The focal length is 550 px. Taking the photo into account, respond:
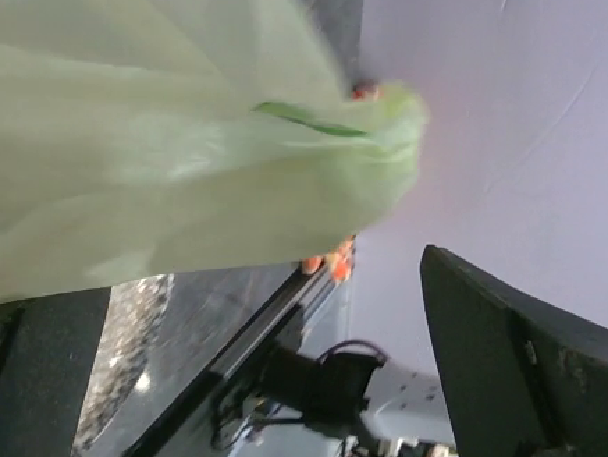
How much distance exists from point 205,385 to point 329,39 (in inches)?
15.63

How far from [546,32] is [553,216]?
235mm

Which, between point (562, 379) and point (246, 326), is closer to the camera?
point (562, 379)

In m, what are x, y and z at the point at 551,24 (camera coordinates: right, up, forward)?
(0.293, 0.241, 0.645)

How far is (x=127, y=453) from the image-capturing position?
1.475ft

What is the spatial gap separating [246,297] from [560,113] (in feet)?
1.464

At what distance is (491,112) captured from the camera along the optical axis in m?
0.719

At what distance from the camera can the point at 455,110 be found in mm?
737

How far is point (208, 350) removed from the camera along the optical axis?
0.530 m

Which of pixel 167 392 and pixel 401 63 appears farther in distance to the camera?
pixel 401 63

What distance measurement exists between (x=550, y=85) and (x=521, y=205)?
0.162 metres

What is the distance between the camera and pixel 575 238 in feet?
2.399

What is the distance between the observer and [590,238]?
2.370 ft

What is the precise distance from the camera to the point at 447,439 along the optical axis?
1.741 feet

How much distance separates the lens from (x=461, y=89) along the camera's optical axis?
720 mm

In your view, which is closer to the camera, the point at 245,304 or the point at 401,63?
the point at 245,304

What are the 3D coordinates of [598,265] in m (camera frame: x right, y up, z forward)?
(0.379, -0.046, 0.727)

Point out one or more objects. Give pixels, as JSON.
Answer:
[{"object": "bag", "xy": [68, 107]}]
